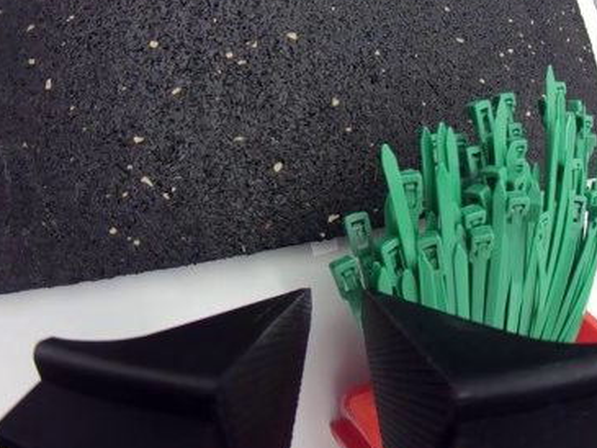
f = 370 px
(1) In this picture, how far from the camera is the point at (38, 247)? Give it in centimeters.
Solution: Roughly 15cm.
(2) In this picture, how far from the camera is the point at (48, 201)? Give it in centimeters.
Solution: Roughly 15cm.
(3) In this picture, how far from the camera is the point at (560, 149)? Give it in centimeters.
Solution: Roughly 12cm.
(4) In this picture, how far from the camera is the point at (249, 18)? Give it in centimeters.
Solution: Roughly 17cm.
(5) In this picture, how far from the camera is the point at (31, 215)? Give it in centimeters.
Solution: Roughly 15cm.
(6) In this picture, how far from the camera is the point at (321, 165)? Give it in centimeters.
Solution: Roughly 19cm.
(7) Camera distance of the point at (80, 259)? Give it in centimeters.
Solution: 16cm.
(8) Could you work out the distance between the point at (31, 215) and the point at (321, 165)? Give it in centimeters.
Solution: roughly 15cm
